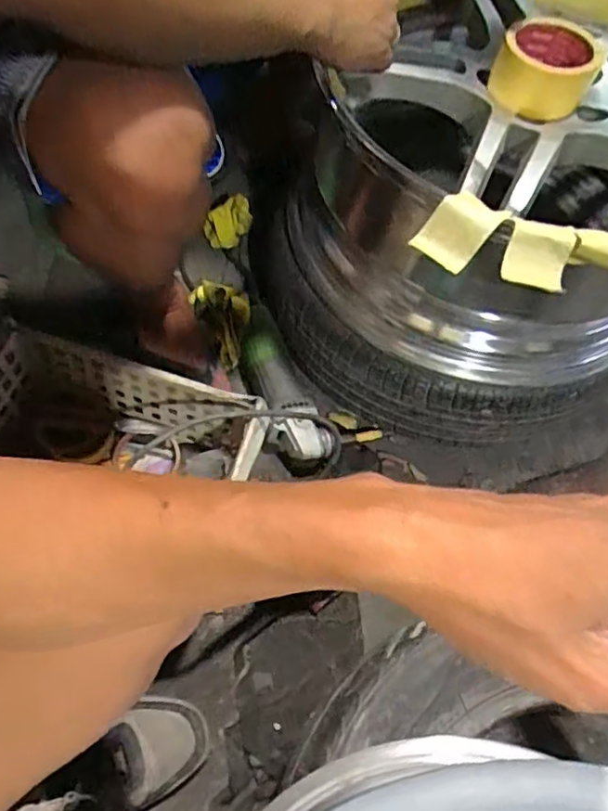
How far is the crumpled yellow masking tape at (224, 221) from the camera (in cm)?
103.6
